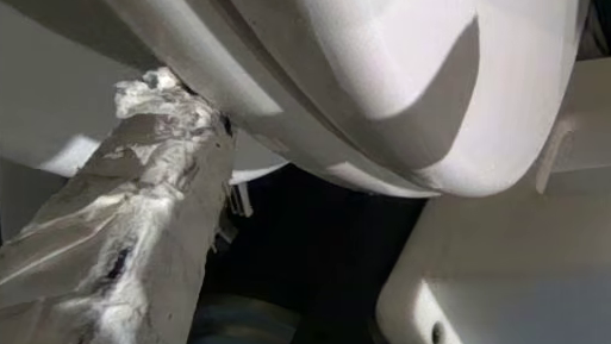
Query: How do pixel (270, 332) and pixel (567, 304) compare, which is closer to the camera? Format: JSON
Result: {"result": "pixel (567, 304)"}
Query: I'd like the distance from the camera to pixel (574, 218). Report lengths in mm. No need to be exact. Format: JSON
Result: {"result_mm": 315}
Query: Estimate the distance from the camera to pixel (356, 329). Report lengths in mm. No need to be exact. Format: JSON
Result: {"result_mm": 336}
